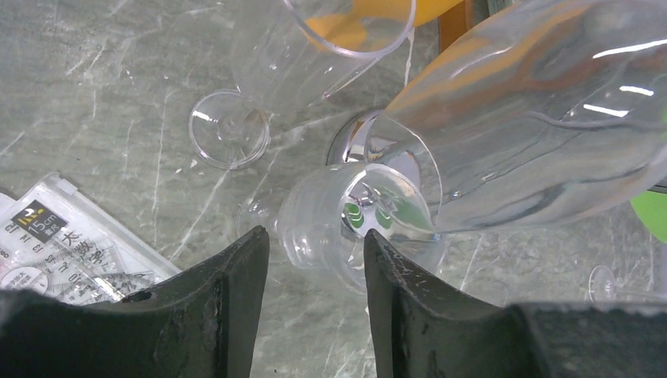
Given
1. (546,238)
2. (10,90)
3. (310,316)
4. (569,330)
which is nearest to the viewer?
(569,330)

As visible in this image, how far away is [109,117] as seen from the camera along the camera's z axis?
25.7 centimetres

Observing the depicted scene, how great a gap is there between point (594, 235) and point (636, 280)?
14.0 centimetres

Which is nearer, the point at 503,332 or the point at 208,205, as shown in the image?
the point at 503,332

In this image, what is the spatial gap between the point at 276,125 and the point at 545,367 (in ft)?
0.991

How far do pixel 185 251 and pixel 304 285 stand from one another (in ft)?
0.351

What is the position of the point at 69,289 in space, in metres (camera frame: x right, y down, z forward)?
(-0.182, 0.069, 0.234)

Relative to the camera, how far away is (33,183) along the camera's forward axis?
0.233m

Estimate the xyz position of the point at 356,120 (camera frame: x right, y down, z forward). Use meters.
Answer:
(0.023, -0.069, 0.355)

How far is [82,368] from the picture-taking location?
1.65 inches

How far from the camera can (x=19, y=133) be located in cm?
23.2

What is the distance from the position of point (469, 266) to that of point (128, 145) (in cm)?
36.8

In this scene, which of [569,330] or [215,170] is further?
[215,170]

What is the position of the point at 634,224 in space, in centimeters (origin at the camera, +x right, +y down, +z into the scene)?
(51.2, 6.0, 58.9)

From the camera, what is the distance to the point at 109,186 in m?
0.253

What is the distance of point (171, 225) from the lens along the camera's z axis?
0.269 m

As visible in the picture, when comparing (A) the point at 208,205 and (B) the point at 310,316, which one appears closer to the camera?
(A) the point at 208,205

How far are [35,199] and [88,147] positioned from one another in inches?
1.86

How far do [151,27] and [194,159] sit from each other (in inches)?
4.34

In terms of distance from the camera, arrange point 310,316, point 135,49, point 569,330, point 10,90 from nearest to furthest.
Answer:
point 569,330, point 10,90, point 135,49, point 310,316

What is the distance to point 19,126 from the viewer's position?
0.232m

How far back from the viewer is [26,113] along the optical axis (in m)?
0.234

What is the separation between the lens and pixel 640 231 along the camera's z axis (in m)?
0.596
